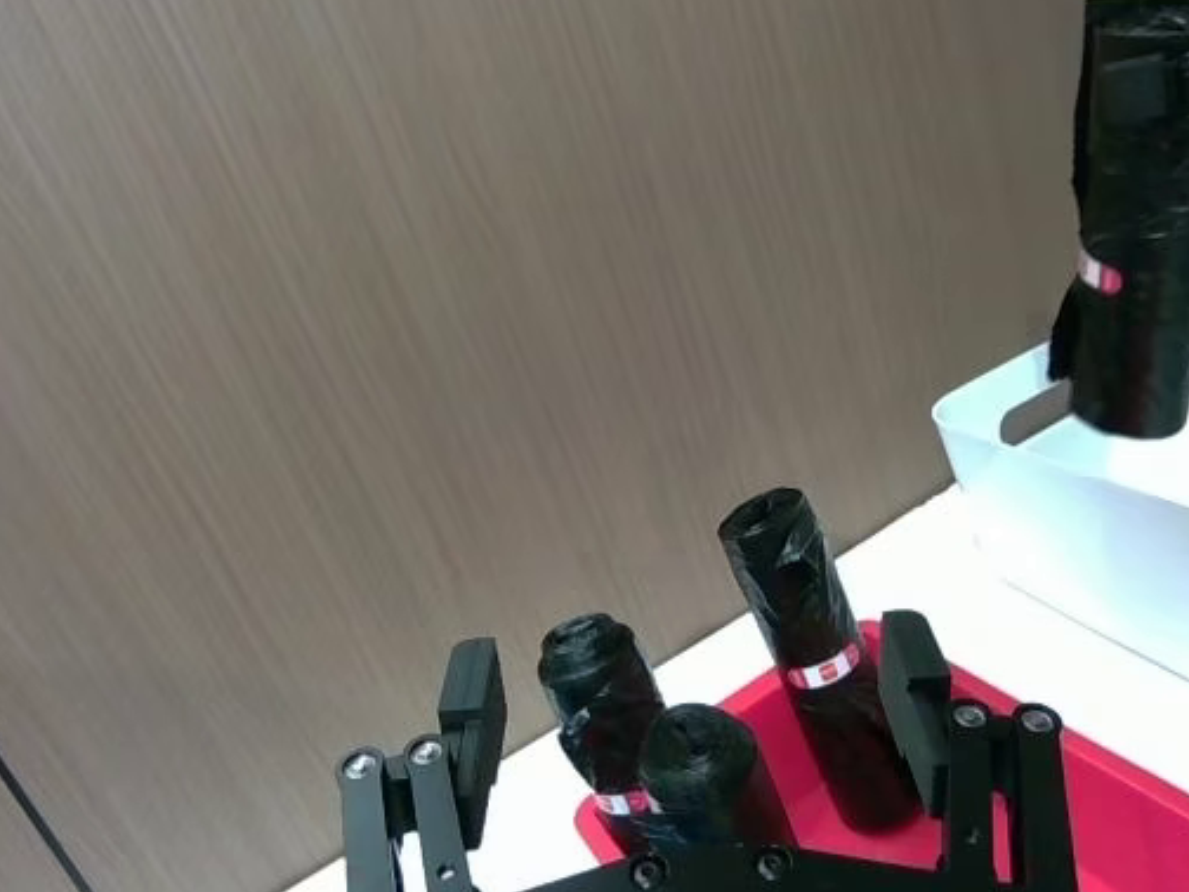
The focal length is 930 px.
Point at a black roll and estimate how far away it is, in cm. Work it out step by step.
Pixel: (772, 534)
Endpoints: (755, 499), (896, 824)
Span in the image = √((896 - 755)² + (824 - 499)²) = 354 px
Actual span ≈ 16.2 cm
Depth = focal length · actual span / span in the image = 930 · 16.2 / 354 = 42.6 cm
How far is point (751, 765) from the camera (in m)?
0.28
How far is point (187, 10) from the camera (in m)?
0.45
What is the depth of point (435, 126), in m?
0.51
